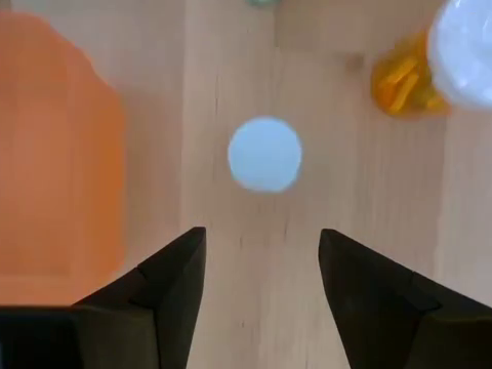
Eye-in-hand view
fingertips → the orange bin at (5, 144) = 159 millimeters
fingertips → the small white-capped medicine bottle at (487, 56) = 97 millimeters
